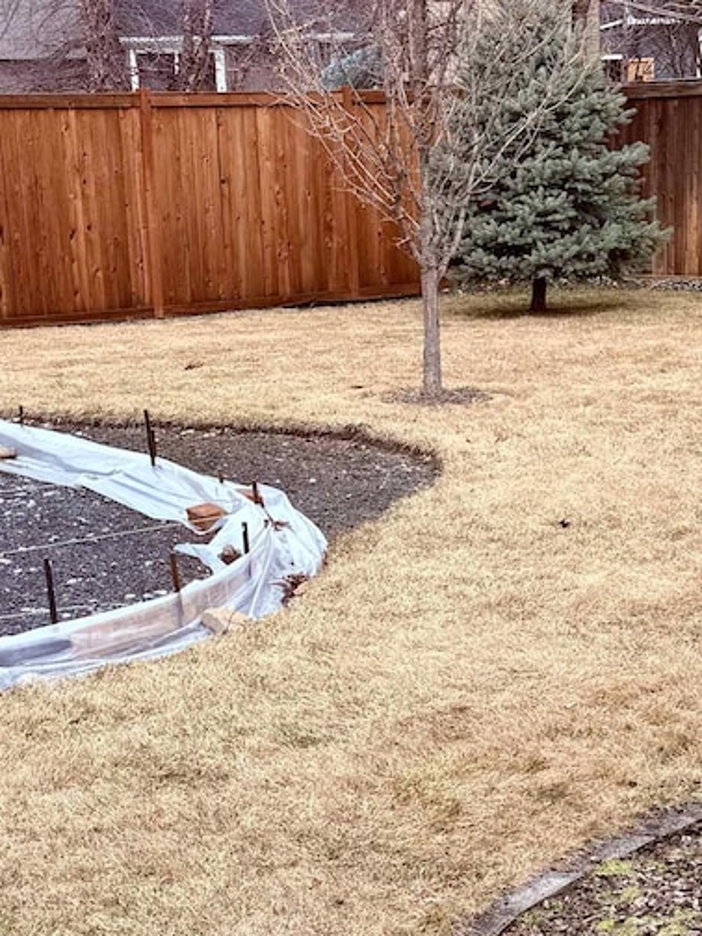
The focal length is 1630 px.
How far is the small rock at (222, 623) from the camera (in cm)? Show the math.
Edges: (200, 623), (248, 620)
Physical size ≈ 15.7 cm
Size in the image = √((248 - 200)² + (623 - 620)²) = 48 px
Distance from the camera = focal length · physical size / size in the image = 1630 · 15.7 / 48 = 533.1 cm
